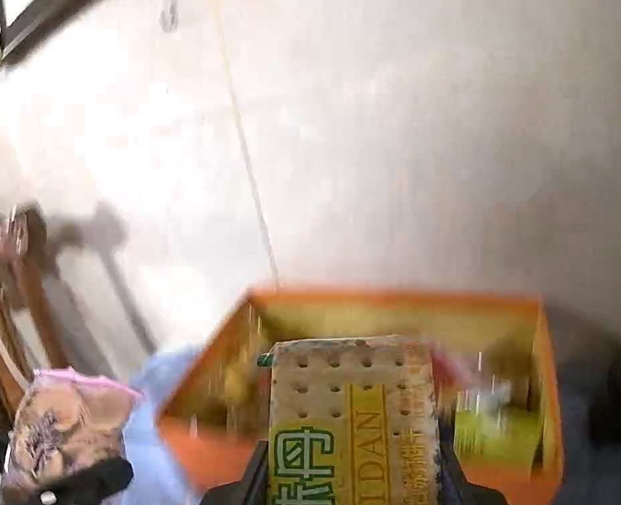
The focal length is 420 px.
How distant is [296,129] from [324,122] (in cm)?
2.9

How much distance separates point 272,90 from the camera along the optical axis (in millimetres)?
376

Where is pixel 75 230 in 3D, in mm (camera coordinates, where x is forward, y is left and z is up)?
(582, 368, 53)

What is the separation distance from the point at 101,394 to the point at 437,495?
0.581ft

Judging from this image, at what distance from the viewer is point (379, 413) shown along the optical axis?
4.06 inches

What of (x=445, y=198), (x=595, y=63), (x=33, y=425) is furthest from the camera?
(x=445, y=198)

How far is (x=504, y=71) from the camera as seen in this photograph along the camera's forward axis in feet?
0.96

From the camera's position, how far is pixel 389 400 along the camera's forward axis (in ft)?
0.34

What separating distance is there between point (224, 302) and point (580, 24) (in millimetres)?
496

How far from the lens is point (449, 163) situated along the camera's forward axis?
0.35 meters

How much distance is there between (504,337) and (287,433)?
35.5 cm

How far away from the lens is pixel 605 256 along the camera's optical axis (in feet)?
1.04

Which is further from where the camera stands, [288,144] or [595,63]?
[288,144]

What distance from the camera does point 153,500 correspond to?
0.37m

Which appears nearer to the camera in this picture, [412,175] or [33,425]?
[33,425]

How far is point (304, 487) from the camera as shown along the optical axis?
0.09 meters

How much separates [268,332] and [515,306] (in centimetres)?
28.9

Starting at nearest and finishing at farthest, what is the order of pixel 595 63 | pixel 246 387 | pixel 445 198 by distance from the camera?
pixel 595 63
pixel 445 198
pixel 246 387

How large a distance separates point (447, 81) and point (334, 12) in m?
0.11

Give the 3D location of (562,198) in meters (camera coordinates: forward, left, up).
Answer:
(0.316, -0.216, 0.058)

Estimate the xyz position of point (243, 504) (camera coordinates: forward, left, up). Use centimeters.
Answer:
(7.8, 1.6, -5.4)

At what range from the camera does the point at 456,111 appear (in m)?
0.32

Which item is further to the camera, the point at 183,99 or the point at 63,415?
the point at 183,99
